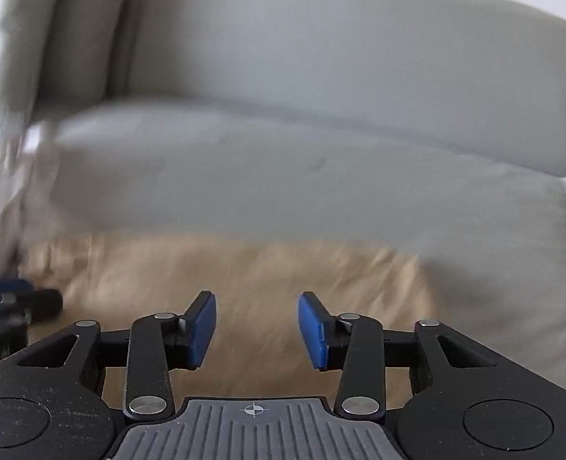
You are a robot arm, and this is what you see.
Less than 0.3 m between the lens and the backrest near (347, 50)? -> no
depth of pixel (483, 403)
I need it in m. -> 0.057 m
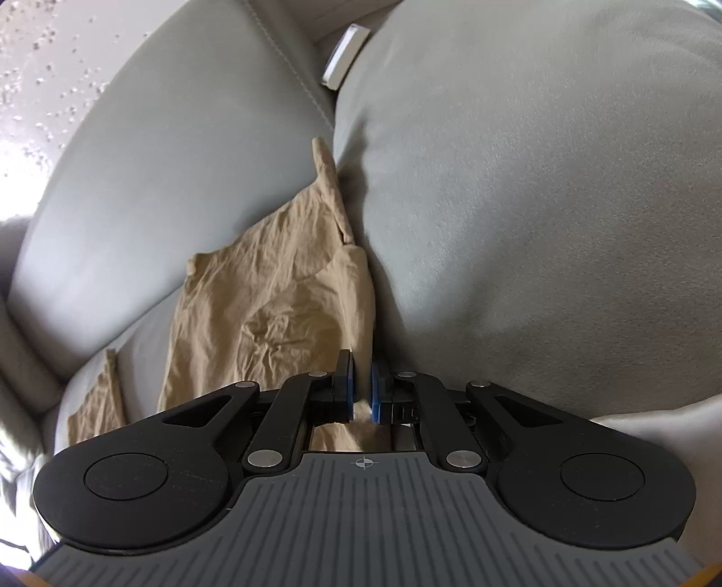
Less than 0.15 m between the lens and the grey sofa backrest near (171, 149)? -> no
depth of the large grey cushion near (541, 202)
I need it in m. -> 0.090 m
